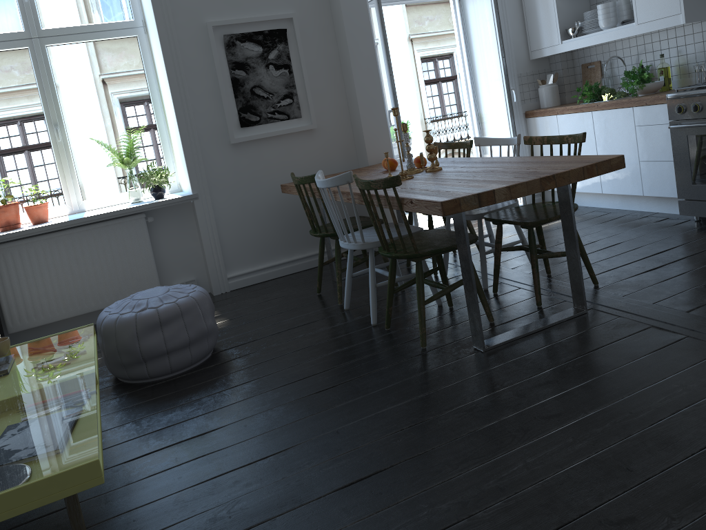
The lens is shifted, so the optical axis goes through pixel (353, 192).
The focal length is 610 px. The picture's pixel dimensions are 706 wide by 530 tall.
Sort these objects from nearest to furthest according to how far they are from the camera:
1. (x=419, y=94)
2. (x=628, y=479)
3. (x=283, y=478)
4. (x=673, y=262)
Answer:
(x=628, y=479)
(x=283, y=478)
(x=673, y=262)
(x=419, y=94)

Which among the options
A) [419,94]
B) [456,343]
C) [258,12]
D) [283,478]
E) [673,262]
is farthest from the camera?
[419,94]

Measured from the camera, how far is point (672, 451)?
1.77 meters

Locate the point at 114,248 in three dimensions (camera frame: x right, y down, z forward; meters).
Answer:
(-1.66, 0.39, 4.24)

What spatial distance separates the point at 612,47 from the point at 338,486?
14.9 ft

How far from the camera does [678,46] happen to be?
461 cm

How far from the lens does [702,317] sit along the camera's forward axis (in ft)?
8.58

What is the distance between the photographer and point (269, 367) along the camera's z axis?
9.63 feet

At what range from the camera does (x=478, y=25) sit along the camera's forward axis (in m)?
16.8

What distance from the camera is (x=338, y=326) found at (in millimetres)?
3343

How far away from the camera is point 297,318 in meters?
3.60

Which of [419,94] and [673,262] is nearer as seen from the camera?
[673,262]

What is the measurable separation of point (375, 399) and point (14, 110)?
349 centimetres

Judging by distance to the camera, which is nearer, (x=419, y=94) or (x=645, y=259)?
(x=645, y=259)

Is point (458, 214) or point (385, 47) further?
point (385, 47)

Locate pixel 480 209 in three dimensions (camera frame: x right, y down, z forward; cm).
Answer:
(76, 10, 361)

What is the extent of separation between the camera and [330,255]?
4244 mm

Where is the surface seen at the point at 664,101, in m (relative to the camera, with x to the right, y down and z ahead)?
(2.17, -0.64, 4.24)

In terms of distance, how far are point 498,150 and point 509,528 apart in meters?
14.9

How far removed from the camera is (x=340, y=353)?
2950 mm

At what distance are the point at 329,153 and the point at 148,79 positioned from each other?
59.7 inches

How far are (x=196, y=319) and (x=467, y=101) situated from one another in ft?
12.3

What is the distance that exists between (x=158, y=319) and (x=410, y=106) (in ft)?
39.3
